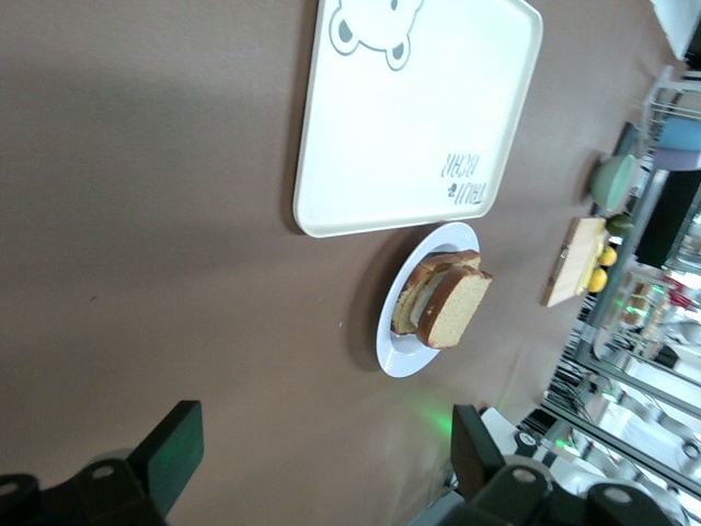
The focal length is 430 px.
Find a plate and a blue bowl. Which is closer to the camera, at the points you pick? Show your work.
Plate: at (402, 355), depth: about 56.1 cm
Blue bowl: at (609, 181), depth: about 96.3 cm
Depths: 56.1 < 96.3
Closer: plate
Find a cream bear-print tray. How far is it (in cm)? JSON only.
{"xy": [420, 82], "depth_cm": 42.7}
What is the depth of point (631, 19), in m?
0.800
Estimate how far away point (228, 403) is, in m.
0.399
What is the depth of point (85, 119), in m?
0.236
